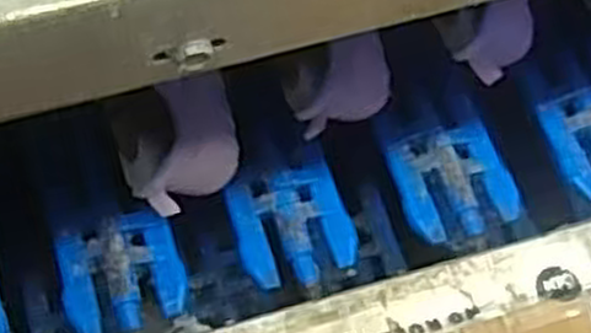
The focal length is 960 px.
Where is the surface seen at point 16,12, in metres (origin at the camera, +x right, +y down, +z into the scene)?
(-0.109, -0.060, 0.373)

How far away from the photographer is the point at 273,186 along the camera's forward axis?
2.588 ft

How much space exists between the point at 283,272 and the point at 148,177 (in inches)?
5.13

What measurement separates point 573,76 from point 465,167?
135 millimetres

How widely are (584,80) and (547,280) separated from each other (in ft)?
0.68

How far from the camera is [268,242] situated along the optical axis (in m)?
0.77

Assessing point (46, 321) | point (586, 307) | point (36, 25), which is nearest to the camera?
point (36, 25)

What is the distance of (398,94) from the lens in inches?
32.14

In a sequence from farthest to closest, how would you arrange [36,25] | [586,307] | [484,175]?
[484,175], [586,307], [36,25]

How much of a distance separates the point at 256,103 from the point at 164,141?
9.7 centimetres

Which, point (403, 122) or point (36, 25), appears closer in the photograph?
point (36, 25)

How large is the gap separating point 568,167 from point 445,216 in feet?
0.38

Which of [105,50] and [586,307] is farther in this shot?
[586,307]

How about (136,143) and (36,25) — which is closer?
(36,25)

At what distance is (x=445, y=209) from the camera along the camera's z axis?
0.79 meters

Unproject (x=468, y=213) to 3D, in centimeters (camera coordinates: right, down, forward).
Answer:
(13.9, 3.7, 77.7)

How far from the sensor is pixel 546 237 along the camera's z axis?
2.432ft

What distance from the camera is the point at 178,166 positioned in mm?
744

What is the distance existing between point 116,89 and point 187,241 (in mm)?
547

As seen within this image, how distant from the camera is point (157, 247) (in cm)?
76.2

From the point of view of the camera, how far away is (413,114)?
82.0 cm

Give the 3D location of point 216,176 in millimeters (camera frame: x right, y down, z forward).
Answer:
(-63, 8, 774)

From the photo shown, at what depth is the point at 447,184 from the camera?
0.79 meters
